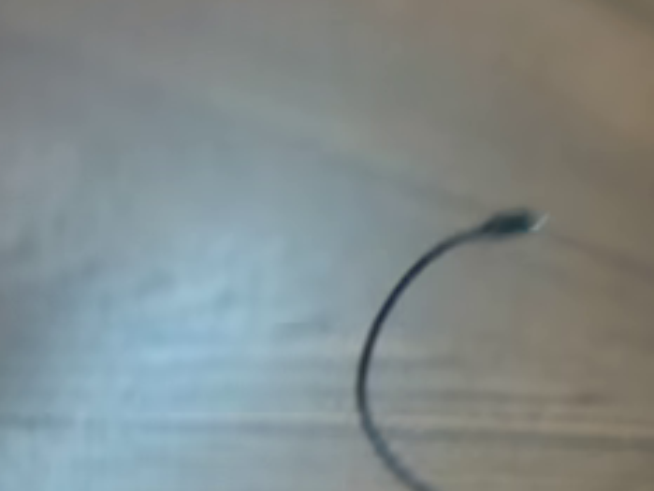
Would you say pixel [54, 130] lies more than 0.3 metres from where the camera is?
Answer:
Yes
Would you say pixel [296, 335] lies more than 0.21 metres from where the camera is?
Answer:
Yes
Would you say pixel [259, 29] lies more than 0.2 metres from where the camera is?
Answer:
Yes
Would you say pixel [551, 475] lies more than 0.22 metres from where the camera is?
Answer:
Yes
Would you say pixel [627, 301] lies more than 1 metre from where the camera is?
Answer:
No
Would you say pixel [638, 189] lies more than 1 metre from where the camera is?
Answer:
No
